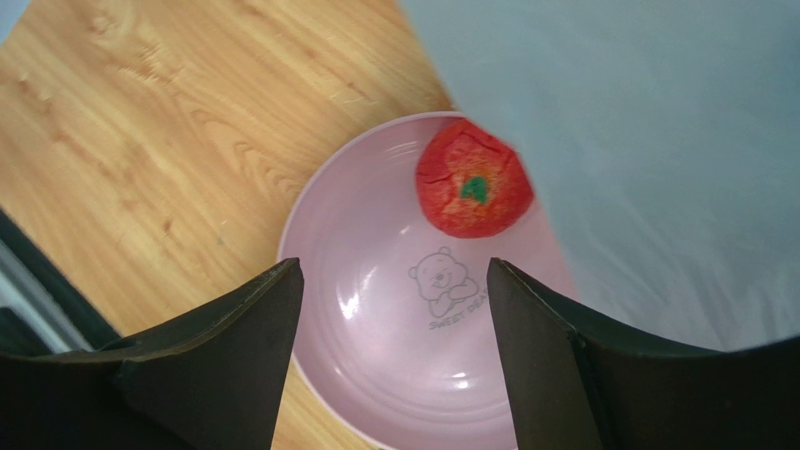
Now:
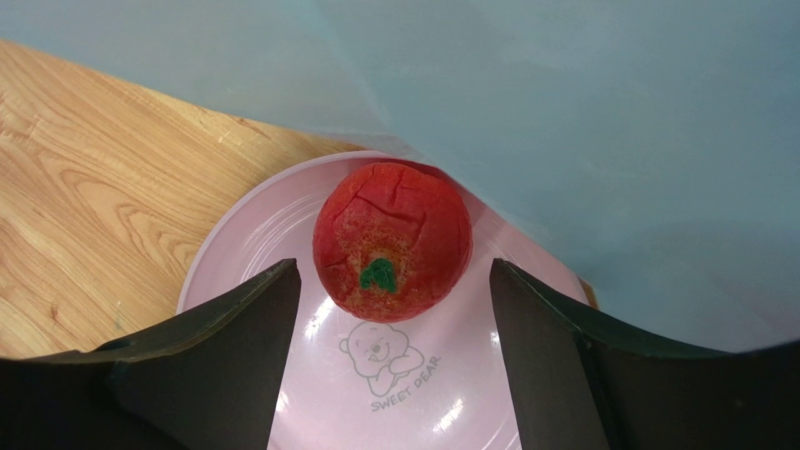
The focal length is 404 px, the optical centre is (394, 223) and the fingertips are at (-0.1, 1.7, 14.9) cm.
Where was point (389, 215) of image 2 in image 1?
[486, 148]
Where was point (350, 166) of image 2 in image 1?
[442, 122]
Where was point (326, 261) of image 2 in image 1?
[433, 178]
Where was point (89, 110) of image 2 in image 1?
[224, 65]
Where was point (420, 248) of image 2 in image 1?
[508, 174]
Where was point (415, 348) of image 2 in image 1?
[472, 279]
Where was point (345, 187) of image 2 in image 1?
[450, 129]
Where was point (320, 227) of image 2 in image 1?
[429, 154]
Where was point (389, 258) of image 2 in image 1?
[484, 178]
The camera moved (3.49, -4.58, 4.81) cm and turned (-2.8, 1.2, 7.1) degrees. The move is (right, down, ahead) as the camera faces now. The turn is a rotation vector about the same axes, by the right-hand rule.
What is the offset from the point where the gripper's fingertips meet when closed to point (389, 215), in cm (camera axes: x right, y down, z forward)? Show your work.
Same point in image 1: (486, 148)
Lens distortion: small
Without the rotation = (486, 148) rotated by (2.8, -1.2, -7.1) degrees = (467, 117)
Disparity in y = 117 - 215 = -98 px
Pixels from centre = 117 - 223 = -106 px
Depth = (focal length × move down - pixels from centre × move ahead) / disparity = (404 × (-4.58) - (-106) × 4.81) / (-98) = (-1850.32 - (-509.86)) / (-98) = -1340.46 / (-98) = 13.7 cm
Right of the camera = (x - centre x) × depth / focal length = (389 - 394) × 13.7 / 404 = -0.2 cm
Down from the camera = (y - centre y) × depth / focal length = (215 - 223) × 13.7 / 404 = -0.3 cm
Offset = (right, down, depth) - fingertips = (-0.2, -0.3, 13.7) - (-0.1, 1.7, 14.9) = (-0.1, -2.0, -1.2) cm
Between the fingers? no
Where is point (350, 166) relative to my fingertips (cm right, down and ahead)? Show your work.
Same point in image 1: (442, 122)
Lens distortion: small
Without the rotation = (442, 122) rotated by (2.8, -1.2, -7.1) degrees = (420, 96)
Disparity in x = 420 - 350 = 70 px
Pixels from centre = 420 - 394 = 26 px
Depth = (focal length × move right - pixels from centre × move ahead) / disparity = (404 × 3.49 - 26 × 4.81) / 70 = (1409.96 - 125.06) / 70 = 1284.9 / 70 = 18.4 cm
Right of the camera = (x - centre x) × depth / focal length = (350 - 394) × 18.4 / 404 = -2.0 cm
Down from the camera = (y - centre y) × depth / focal length = (166 - 223) × 18.4 / 404 = -2.6 cm
Offset = (right, down, depth) - fingertips = (-2.0, -2.6, 18.4) - (-0.1, 1.7, 14.9) = (-1.9, -4.3, 3.5) cm
Between the fingers? no
